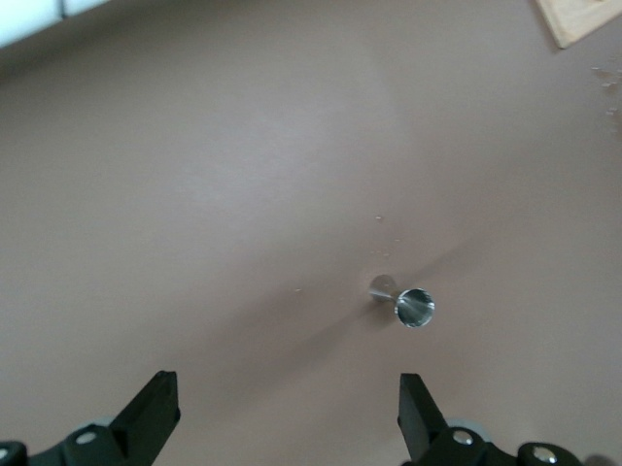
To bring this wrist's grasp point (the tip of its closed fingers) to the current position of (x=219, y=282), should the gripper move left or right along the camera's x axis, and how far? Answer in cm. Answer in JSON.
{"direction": "left", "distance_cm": 12.0}

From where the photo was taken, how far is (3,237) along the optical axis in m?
0.47

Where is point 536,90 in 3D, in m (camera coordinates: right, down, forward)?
(0.343, -0.226, 0.575)

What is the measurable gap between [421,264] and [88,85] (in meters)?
0.51

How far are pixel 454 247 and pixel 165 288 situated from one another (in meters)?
0.42

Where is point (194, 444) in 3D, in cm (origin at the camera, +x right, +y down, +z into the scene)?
(-16.7, 29.1, 52.4)

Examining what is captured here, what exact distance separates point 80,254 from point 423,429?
0.50 meters

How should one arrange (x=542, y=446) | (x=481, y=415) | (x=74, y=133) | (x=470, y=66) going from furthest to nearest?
(x=481, y=415) → (x=470, y=66) → (x=74, y=133) → (x=542, y=446)

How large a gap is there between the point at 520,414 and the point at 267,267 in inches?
18.85

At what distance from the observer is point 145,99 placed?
484 mm

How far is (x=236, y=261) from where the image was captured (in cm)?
51.7

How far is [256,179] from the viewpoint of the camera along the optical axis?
0.51 meters

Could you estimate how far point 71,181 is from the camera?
0.48m

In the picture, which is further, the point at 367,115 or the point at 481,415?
the point at 481,415

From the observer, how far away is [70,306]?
1.592ft

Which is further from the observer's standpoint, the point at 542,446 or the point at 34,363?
the point at 34,363

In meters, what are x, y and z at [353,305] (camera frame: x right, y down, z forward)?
(0.057, 0.100, 0.549)

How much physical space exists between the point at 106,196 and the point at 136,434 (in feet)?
1.43

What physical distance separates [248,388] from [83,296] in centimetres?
25.3

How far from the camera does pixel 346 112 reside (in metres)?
0.53

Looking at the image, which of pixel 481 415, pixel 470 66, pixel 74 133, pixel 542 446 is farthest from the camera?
pixel 481 415

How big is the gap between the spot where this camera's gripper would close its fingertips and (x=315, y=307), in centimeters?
37.8

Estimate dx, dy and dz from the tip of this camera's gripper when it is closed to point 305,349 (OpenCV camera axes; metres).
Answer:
(-0.002, 0.099, 0.378)

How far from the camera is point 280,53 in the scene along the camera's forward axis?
50.8cm

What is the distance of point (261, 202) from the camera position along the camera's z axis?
1.698 ft

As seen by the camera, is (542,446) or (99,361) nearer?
(542,446)

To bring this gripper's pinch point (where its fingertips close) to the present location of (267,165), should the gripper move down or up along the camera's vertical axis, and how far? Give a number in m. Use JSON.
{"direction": "up", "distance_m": 0.160}
